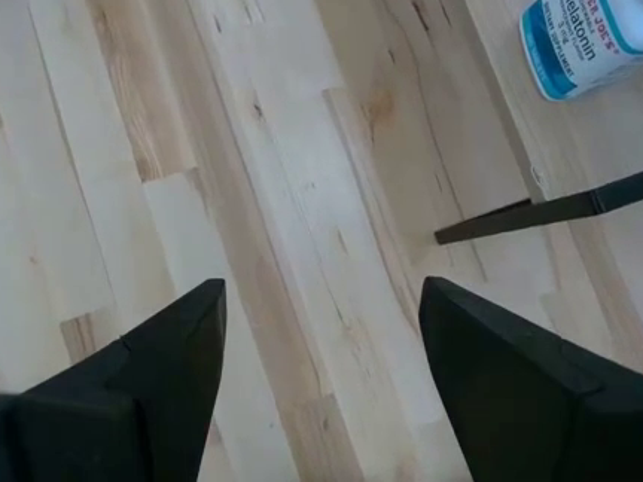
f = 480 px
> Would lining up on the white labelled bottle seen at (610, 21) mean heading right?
Yes
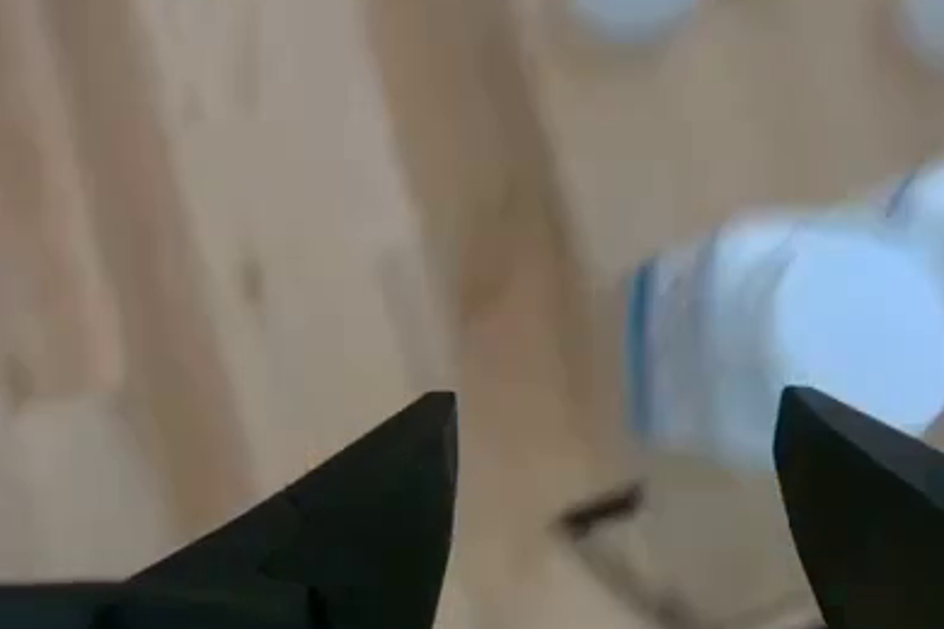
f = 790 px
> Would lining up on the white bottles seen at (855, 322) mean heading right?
Yes
